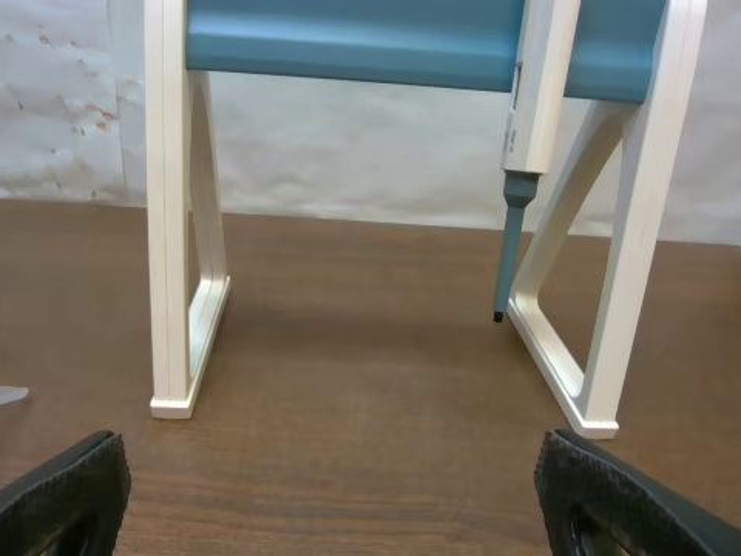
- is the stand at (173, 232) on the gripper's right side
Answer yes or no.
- no
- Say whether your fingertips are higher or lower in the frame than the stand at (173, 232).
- lower
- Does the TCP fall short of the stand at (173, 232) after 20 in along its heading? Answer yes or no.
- no
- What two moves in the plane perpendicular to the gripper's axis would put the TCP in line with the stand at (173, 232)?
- left: 3.8 in; down: 1.6 in
